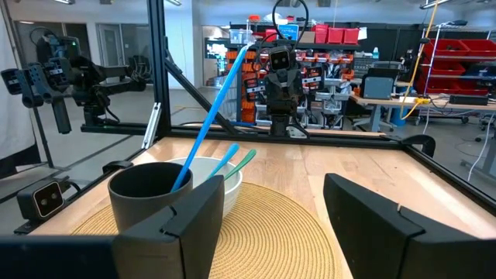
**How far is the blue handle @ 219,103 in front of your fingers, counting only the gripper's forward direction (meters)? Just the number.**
0.160

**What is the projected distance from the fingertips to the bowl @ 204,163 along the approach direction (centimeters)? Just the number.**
30.0

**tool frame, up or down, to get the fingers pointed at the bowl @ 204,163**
down

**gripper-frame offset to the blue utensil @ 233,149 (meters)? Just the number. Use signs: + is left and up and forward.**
+0.038, -0.108, +0.297

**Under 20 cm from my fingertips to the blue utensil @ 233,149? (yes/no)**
No

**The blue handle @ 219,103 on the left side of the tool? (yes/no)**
Yes

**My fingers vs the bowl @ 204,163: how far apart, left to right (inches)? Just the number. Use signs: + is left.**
+3.5

